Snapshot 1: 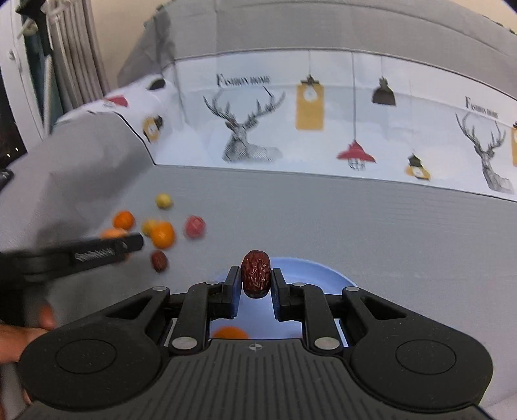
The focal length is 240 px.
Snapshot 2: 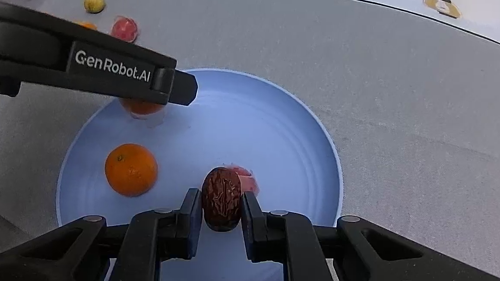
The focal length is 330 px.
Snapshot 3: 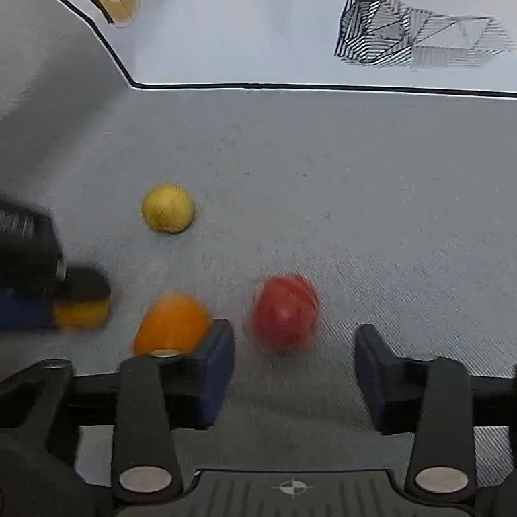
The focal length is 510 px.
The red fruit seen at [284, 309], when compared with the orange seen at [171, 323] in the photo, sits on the right.
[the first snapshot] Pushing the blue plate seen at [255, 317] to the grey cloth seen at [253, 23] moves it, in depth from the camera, farther
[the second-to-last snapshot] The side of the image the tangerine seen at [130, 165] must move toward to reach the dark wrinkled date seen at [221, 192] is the right.
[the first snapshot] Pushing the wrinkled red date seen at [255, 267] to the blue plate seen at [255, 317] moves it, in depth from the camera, farther
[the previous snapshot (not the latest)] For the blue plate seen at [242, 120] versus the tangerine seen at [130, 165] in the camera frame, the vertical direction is up.
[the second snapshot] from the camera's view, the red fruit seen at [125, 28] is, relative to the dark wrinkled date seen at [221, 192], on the left.
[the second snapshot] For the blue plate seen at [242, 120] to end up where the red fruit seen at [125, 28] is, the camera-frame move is 120 mm left, 99 mm up and 67 mm forward.
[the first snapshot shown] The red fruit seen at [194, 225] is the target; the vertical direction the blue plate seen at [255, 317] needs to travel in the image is up.
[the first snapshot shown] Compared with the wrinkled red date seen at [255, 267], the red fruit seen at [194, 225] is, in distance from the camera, farther.
